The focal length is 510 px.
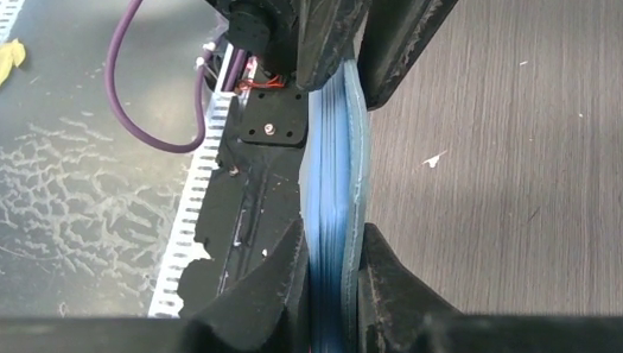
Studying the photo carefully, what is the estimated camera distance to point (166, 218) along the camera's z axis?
1.664ft

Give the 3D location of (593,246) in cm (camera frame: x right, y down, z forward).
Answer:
(21.4, 5.3, 37.5)

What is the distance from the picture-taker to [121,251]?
1.671ft

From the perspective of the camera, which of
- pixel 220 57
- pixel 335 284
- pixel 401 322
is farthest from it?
pixel 220 57

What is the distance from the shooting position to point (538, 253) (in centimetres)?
38.6

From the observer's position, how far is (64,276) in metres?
0.521

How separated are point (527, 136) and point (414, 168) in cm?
9.8

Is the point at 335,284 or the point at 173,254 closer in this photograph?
the point at 335,284

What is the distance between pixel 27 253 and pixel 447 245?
1.396ft

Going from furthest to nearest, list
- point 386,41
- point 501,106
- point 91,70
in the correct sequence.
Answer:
point 91,70, point 501,106, point 386,41

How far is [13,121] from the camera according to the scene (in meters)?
0.627

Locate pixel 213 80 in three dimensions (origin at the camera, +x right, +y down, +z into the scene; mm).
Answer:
(-104, -103, 554)

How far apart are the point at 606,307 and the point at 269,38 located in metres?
0.333

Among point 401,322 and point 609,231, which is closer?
point 401,322

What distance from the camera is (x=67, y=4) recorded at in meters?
0.680

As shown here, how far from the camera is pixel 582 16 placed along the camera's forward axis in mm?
444

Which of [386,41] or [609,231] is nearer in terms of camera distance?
[386,41]

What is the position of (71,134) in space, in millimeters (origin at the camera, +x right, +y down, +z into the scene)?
(-267, -47, 589)

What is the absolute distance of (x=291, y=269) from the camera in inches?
4.11

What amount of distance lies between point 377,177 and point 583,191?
16.7cm

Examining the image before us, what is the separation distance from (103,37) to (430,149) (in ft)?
1.397

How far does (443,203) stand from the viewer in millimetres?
425

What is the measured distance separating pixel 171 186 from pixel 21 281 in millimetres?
182
